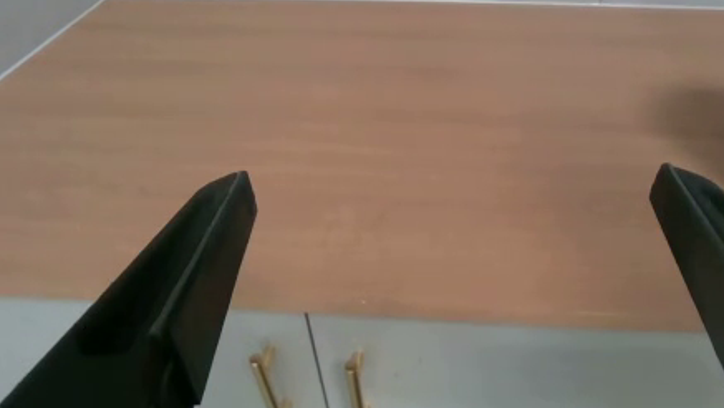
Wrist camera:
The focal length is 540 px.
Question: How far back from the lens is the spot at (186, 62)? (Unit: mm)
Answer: I'd estimate 709 millimeters.

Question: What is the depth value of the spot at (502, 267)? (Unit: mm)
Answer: Approximately 408 millimeters.

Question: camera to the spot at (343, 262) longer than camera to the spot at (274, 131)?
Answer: no

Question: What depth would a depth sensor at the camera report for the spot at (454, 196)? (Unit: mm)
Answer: The spot at (454, 196) sits about 475 millimeters away.

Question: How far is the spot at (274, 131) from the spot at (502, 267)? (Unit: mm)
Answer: Estimated: 286 millimeters.

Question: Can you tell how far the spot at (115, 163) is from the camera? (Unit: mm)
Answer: 547 millimeters.

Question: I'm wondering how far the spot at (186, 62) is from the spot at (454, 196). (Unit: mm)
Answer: It comes to 422 millimeters.

